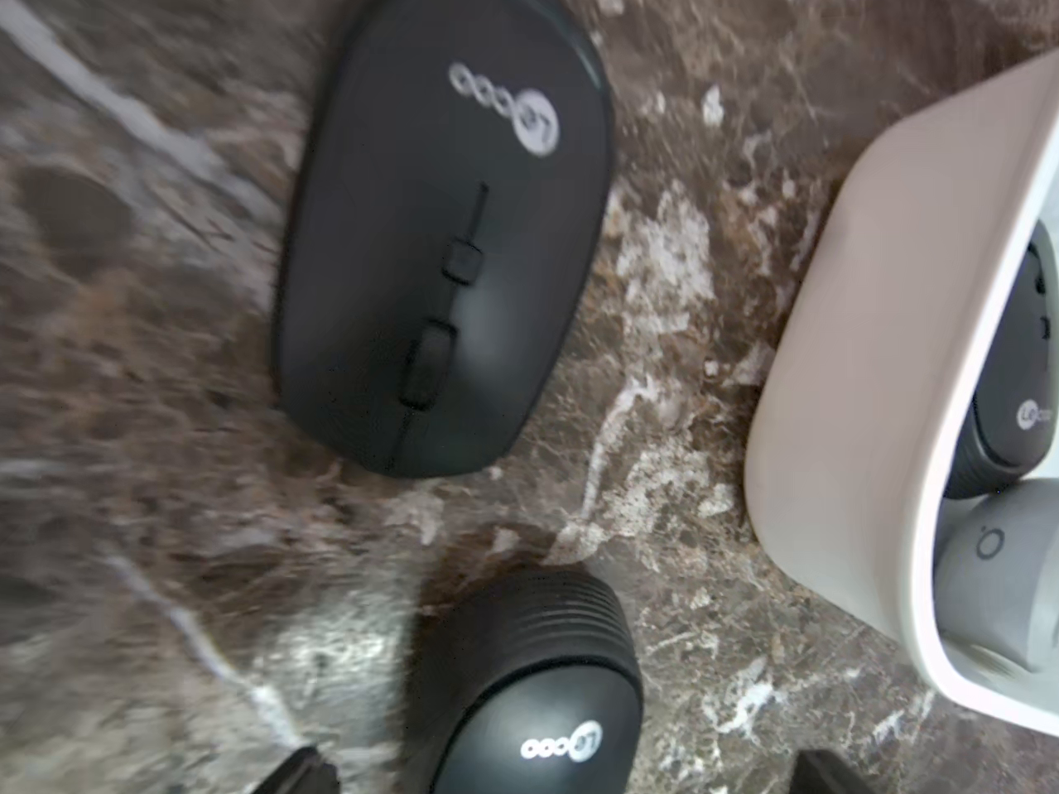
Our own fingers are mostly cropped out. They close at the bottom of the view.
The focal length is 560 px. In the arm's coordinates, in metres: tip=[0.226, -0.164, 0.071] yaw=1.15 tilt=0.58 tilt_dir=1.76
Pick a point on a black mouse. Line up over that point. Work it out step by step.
Black mouse: at (451, 197)
Where the gripper would land: (502, 695)
Gap right in the picture: about -0.009 m
Gap up in the picture: about 0.092 m
Picture right, in the arm's axes = (cos(yaw), sin(yaw)) = (cos(1.15), sin(1.15)) = (0.408, 0.913)
Picture up, in the arm's axes = (-sin(yaw), cos(yaw)) = (-0.913, 0.408)
Move = gap right * picture right + gap up * picture up = -0.009 * (0.408, 0.913) + 0.092 * (-0.913, 0.408) = (-0.088, 0.029) m
Target = tip + move = (0.226, -0.164) + (-0.088, 0.029) = (0.138, -0.135) m
Distance to move = sqrt((-0.088)^2 + 0.029^2) = 0.093 m
Lined up already (within 0.02 m)? 0.093 >= 0.02, so no
